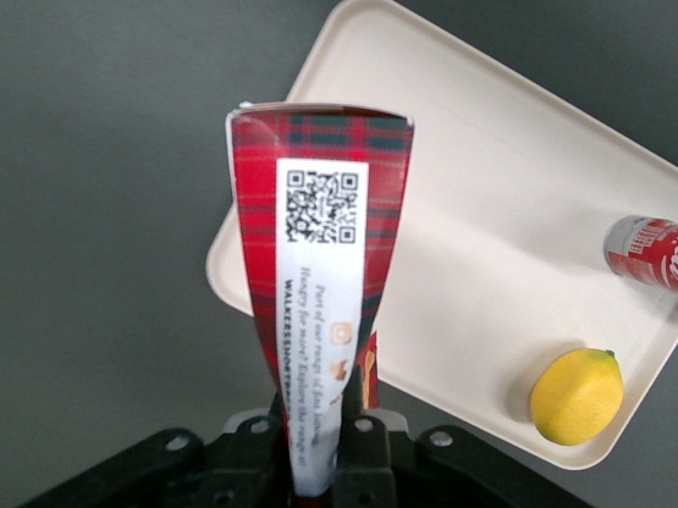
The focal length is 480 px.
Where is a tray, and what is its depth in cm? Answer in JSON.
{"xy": [501, 283], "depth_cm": 39.1}
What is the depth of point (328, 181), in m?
0.10
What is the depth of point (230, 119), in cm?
9.5
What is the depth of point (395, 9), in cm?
35.8
